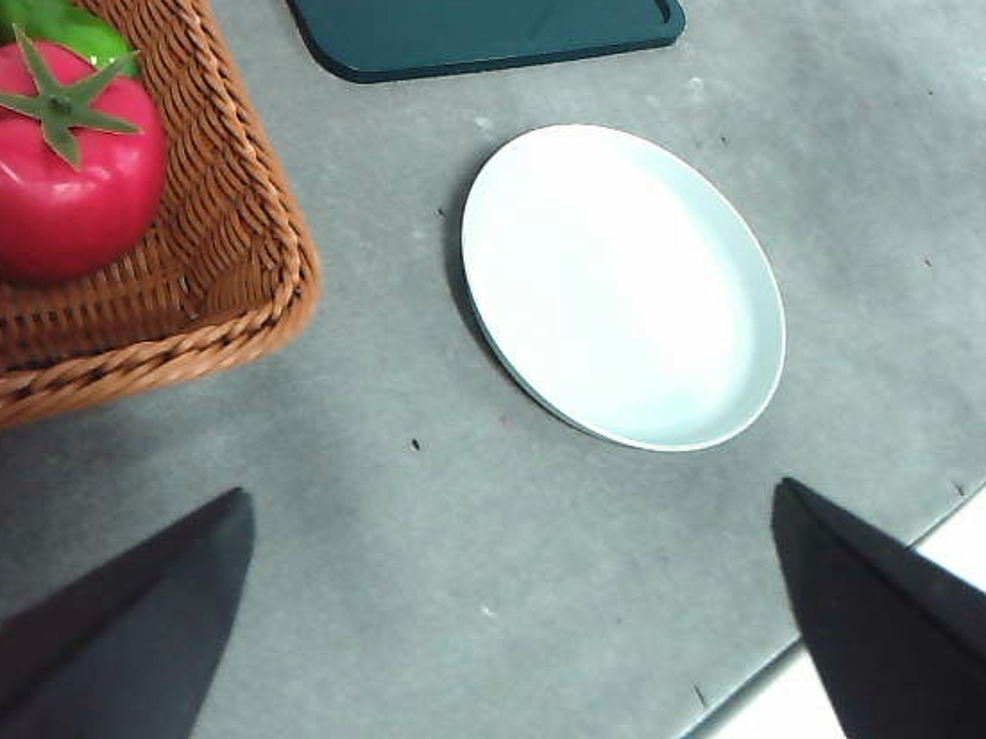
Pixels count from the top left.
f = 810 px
Prompt: In a selfie-style mirrored version of this photo, is the brown wicker basket at [244, 263] on the left side?
Response: No

Prompt: Nudging the brown wicker basket at [244, 263] so it sits further from the image's vertical centre line means moving it which way, left or right?
Response: Left

Prompt: Taking the top-left corner as the origin, which would have the maximum y pixel coordinate, the glossy red tomato at [38, 176] or the green cucumber at [29, 6]?
Response: The glossy red tomato

Prompt: If this photo were printed and then turned round through a full circle, which side would the green cucumber at [29, 6] be on, right or left?
Response: Left

